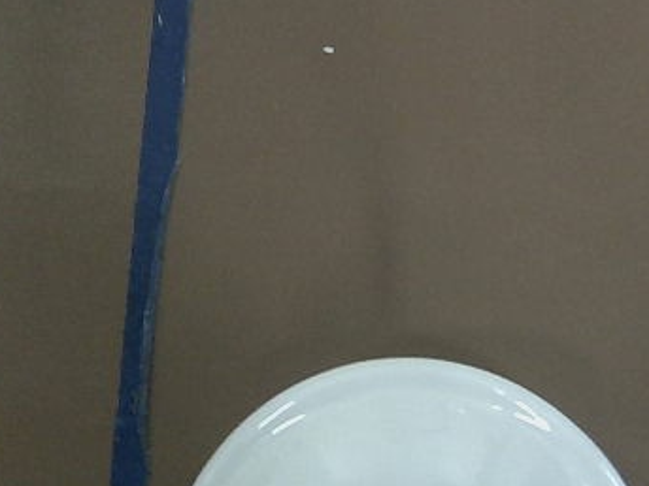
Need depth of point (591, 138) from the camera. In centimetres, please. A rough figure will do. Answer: 21 centimetres
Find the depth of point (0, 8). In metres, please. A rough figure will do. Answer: 0.23 metres
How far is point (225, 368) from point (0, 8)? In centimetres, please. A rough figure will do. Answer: 11 centimetres
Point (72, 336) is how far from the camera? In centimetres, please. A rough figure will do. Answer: 21 centimetres
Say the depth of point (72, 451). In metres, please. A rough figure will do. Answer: 0.21 metres
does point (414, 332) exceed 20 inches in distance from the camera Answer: No
